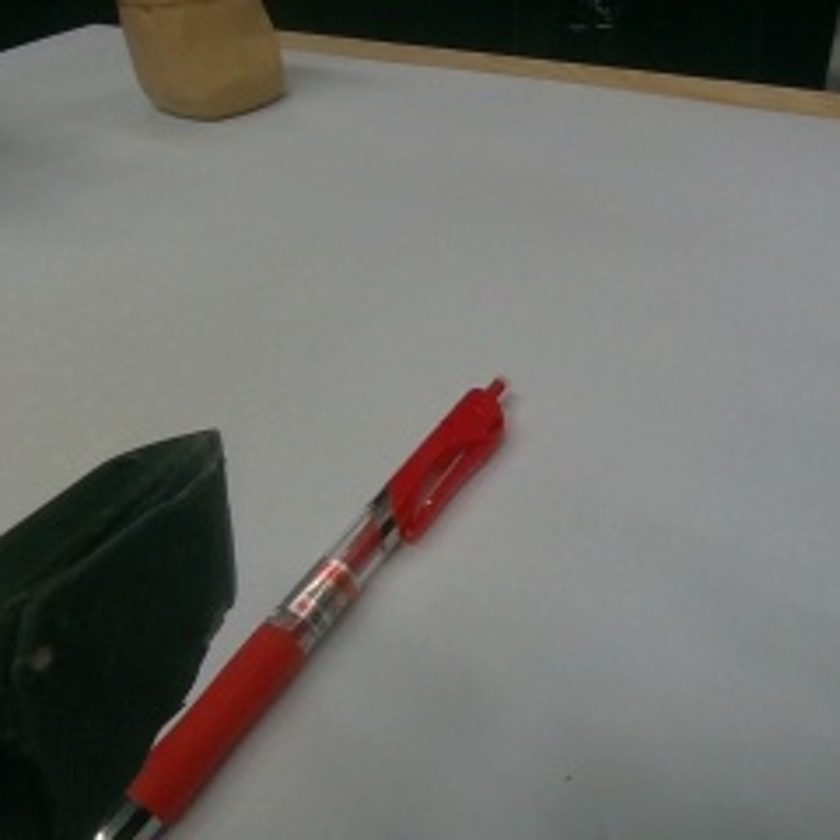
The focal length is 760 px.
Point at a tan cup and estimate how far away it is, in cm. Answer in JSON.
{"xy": [201, 43], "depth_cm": 40.2}
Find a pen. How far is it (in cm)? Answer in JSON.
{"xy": [460, 446], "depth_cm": 20.1}
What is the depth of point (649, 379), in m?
0.230
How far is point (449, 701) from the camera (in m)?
0.156
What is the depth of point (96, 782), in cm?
6.5
